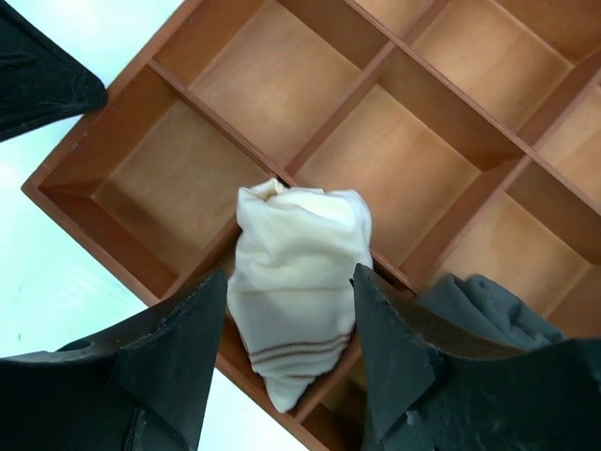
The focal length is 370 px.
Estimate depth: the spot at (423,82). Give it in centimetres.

19.7cm.

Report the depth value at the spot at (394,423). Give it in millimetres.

83mm, roughly.

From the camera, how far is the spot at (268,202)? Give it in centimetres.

Approximately 16.8cm.

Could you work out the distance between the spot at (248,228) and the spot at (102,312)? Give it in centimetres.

About 12.1cm, straight-line.

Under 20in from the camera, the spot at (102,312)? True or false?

True

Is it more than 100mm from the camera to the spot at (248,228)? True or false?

True

